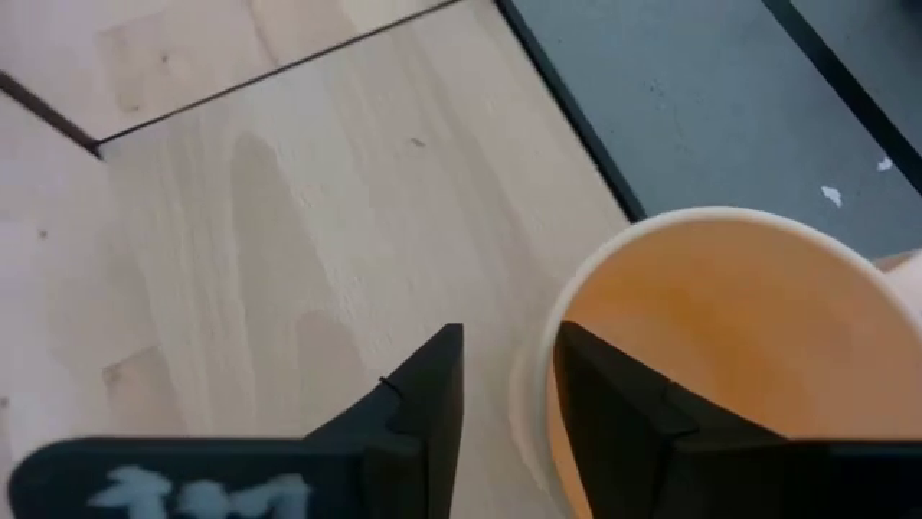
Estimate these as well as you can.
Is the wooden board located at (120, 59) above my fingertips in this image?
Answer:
Yes
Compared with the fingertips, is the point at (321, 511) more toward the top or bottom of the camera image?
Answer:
Bottom
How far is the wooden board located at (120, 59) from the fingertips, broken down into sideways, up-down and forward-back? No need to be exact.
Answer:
214 mm to the left, then 72 mm up, then 200 mm forward
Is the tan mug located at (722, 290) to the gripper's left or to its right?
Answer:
Right
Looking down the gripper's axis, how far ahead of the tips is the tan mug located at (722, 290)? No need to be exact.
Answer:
27 mm
